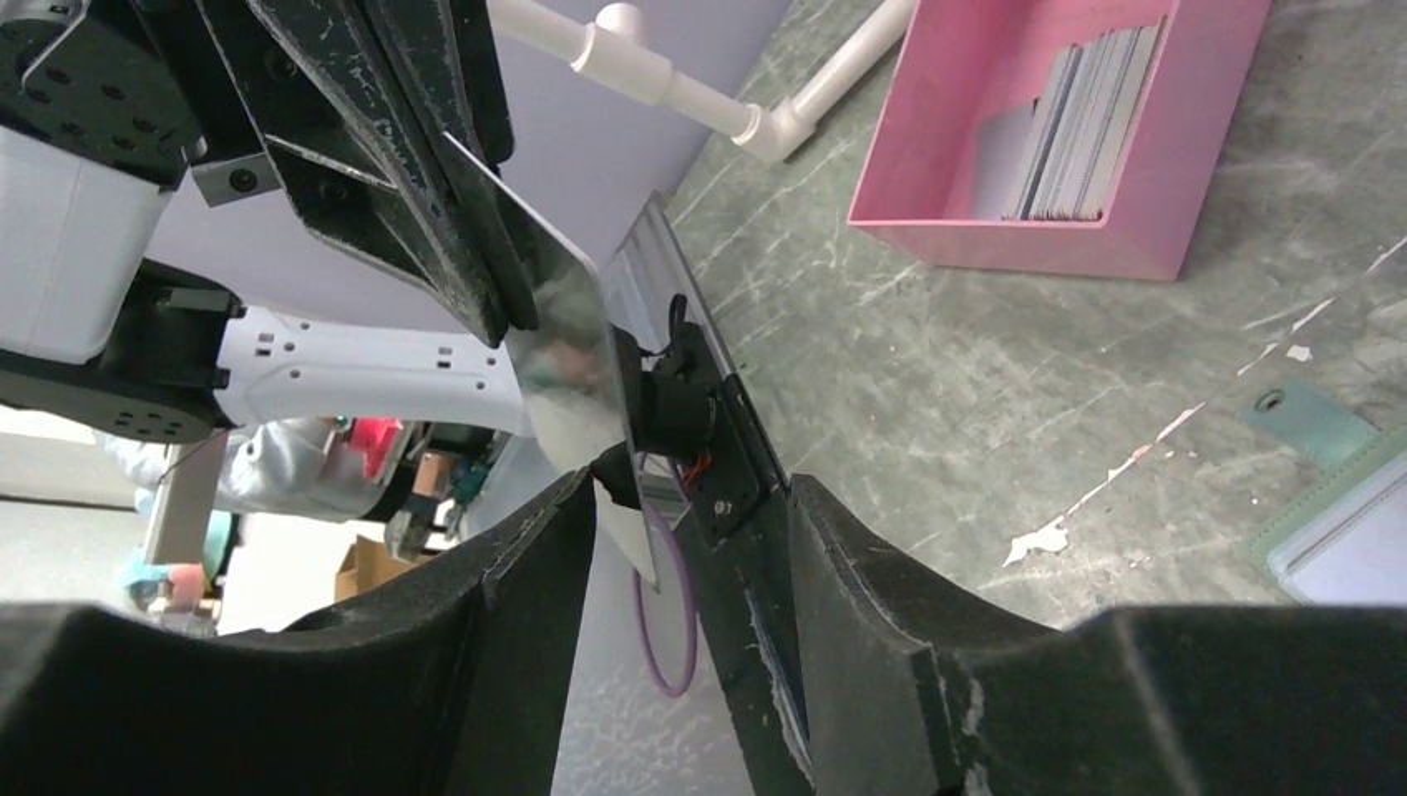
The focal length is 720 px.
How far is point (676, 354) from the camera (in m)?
0.63
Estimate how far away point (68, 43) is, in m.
0.21
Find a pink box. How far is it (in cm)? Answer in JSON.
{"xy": [984, 42], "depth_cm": 41.9}
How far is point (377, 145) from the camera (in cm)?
13.5
